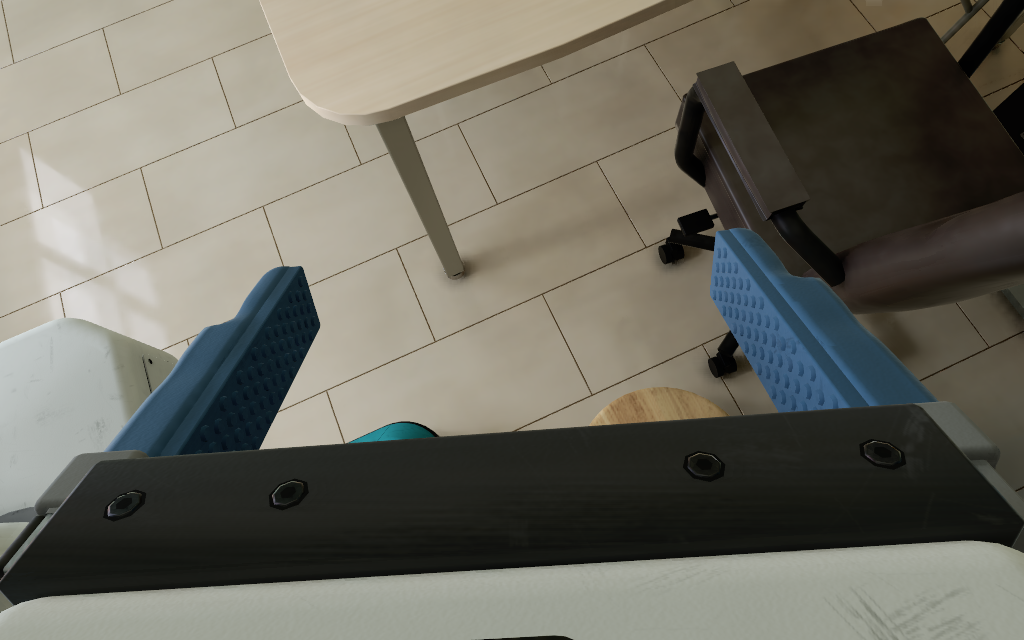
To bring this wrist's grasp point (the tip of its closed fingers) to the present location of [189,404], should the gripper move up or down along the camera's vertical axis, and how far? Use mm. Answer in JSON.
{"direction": "down", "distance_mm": 27}

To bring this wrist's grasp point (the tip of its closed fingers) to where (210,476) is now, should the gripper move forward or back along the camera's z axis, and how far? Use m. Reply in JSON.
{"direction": "back", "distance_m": 0.087}

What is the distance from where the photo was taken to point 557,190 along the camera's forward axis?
1609mm

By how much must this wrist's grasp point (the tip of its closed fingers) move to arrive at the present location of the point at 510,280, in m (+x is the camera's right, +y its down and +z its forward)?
(-0.003, -0.092, 1.376)

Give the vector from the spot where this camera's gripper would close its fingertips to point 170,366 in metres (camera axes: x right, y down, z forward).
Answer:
(-0.289, 0.051, 0.336)

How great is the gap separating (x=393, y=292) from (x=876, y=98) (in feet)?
3.714

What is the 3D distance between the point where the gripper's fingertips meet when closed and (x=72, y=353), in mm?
442

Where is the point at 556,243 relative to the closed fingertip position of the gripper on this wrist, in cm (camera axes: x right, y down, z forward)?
(11.9, -19.2, 139.8)

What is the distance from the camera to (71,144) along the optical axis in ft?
5.838

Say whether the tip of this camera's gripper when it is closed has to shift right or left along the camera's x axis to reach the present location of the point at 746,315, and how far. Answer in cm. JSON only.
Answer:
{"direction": "right", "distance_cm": 5.5}

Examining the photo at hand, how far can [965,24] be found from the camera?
1.672m

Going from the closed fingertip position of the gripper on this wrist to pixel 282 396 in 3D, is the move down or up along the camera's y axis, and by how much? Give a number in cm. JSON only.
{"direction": "down", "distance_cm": 2.9}

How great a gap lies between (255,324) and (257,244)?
5.379ft

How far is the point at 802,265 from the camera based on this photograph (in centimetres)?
96.0

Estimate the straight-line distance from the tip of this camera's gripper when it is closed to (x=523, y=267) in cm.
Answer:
139.0

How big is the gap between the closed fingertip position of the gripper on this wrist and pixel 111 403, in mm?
407

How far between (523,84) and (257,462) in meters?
1.793

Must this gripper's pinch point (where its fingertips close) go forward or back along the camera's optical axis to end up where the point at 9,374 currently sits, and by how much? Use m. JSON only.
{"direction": "forward", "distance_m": 0.284}

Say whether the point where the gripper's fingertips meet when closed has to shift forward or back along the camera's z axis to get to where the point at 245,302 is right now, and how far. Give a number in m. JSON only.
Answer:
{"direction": "back", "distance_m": 0.019}

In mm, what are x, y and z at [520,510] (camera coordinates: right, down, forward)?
(1, 22, 67)
